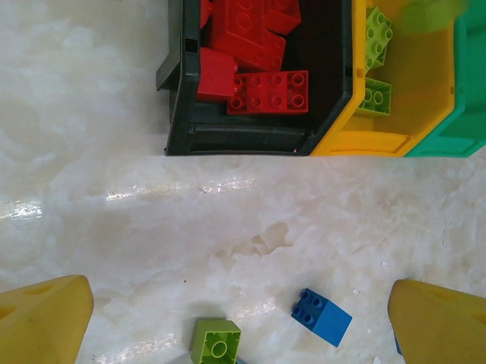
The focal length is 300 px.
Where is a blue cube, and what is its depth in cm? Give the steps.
Location: (314, 311)
Edge pixels: (312, 330), (331, 302)
Apparent size = √((331 - 312)² + (330 - 302)²) = 34 px
Physical size ≈ 3.0 cm
Distance = focal length · physical size / apparent size = 300 · 3.0 / 34 = 26.5 cm
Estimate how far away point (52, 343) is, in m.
0.08
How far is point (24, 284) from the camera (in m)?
0.19
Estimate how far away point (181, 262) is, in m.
0.24
